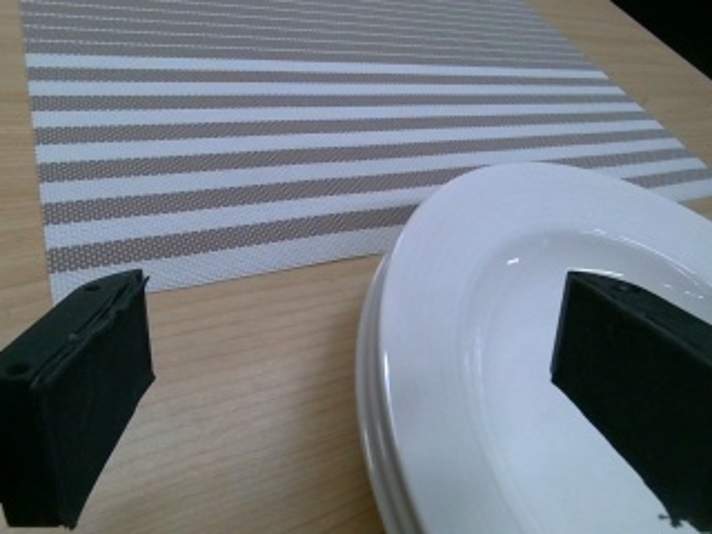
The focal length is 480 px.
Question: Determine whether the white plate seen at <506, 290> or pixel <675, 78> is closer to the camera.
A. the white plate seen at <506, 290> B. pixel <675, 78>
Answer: A.

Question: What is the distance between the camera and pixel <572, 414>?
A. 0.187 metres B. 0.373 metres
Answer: A.

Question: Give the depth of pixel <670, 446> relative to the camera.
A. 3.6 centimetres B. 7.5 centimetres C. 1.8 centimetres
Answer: B.

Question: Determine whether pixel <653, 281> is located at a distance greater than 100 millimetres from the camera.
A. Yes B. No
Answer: A.

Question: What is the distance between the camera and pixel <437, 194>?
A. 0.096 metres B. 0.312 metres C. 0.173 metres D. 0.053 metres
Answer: C.

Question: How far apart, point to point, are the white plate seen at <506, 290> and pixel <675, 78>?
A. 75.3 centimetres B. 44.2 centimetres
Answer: B.

